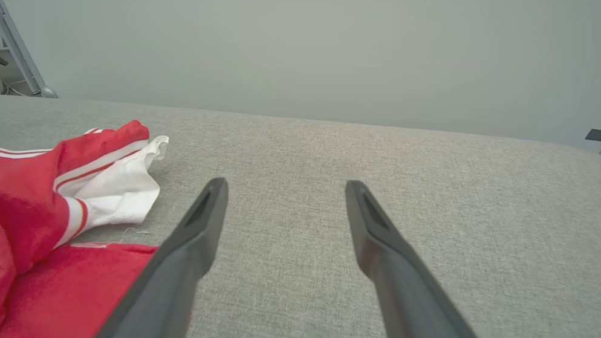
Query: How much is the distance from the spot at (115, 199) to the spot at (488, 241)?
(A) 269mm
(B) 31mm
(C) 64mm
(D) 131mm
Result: A
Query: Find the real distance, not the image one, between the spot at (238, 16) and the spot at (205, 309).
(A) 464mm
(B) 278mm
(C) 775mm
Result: A
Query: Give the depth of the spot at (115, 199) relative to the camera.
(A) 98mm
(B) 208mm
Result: B
